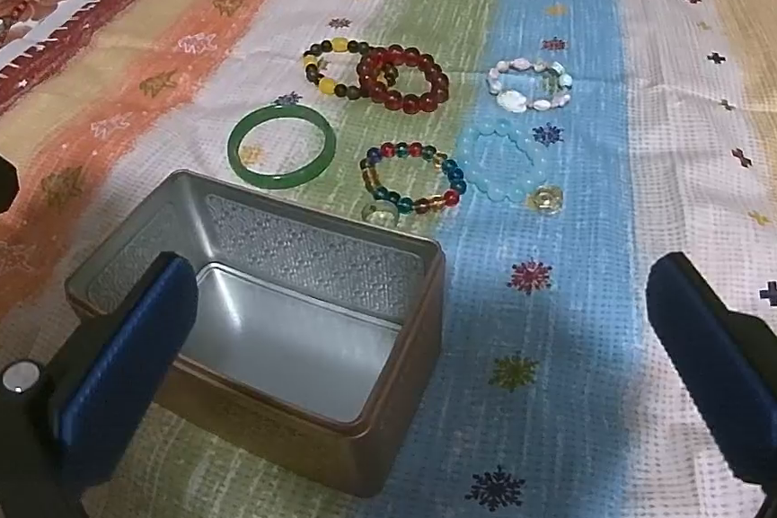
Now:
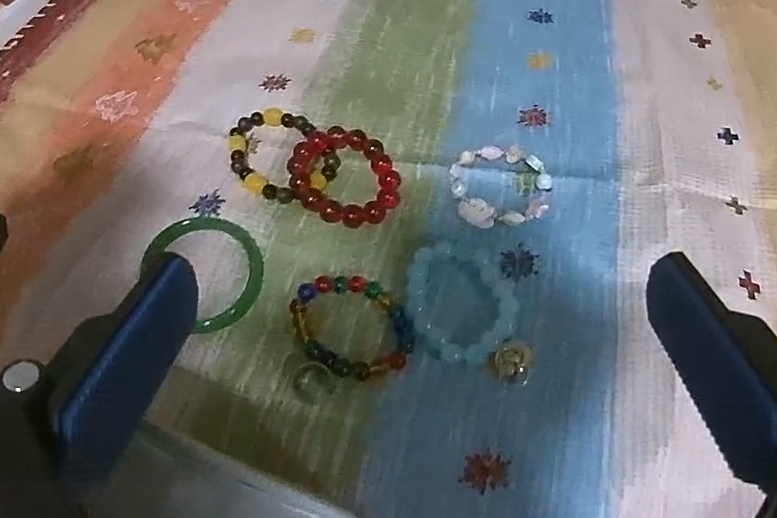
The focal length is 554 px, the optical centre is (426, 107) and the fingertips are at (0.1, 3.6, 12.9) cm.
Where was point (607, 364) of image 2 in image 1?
[627, 205]
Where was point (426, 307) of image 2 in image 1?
[474, 163]
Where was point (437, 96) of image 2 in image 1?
[474, 33]
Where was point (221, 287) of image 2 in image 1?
[298, 158]
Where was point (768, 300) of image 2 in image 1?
[759, 172]
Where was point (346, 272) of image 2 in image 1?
[406, 141]
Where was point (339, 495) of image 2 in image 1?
[403, 299]
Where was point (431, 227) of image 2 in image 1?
[475, 113]
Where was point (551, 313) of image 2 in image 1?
[576, 168]
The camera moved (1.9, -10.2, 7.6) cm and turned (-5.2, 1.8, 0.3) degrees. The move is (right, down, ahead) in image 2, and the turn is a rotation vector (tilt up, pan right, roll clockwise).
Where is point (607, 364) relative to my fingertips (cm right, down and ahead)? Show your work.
In image 1: (627, 205)
Lens distortion: too large to triangulate
Depth ≈ 24.6 cm
Right of the camera ≈ 9.1 cm
Down from the camera ≈ 12.9 cm
From the fingertips = (right, down, depth) − fingertips = (9.1, 12.9, 24.6) − (0.1, 3.6, 12.9) = (9.0, 9.3, 11.7) cm
Would the fingertips close on that exact spot? no
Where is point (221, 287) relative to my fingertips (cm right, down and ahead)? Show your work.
In image 1: (298, 158)
Lens distortion: too large to triangulate
Depth ≈ 28.4 cm
Right of the camera ≈ -11.6 cm
Down from the camera ≈ 10.1 cm
From the fingertips = (right, down, depth) − fingertips = (-11.6, 10.1, 28.4) − (0.1, 3.6, 12.9) = (-11.7, 6.5, 15.5) cm
Would the fingertips close on that exact spot? no
